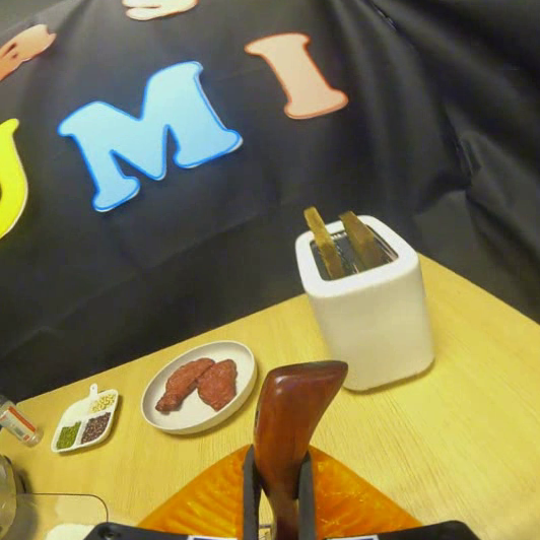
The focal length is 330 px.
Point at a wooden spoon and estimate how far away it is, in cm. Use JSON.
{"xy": [288, 437], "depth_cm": 10.5}
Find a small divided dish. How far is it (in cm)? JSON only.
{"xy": [85, 422], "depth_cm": 50.8}
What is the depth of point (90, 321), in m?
0.710
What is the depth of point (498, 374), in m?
0.312
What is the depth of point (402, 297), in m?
0.295
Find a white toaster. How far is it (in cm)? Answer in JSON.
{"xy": [367, 295], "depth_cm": 29.4}
